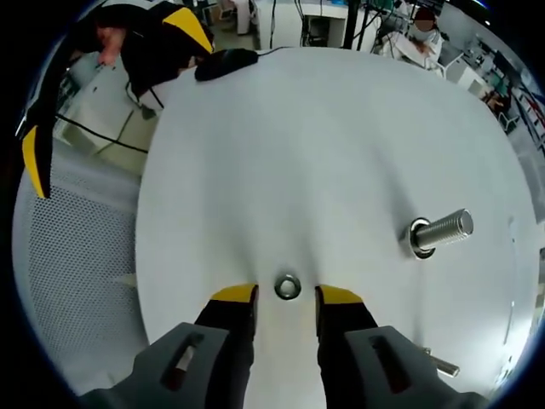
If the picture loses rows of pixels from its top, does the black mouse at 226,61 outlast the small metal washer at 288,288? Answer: No.
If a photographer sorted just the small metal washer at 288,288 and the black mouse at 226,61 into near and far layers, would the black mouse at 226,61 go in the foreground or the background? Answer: The background.
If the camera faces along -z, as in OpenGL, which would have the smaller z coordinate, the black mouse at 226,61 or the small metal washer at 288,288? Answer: The black mouse.
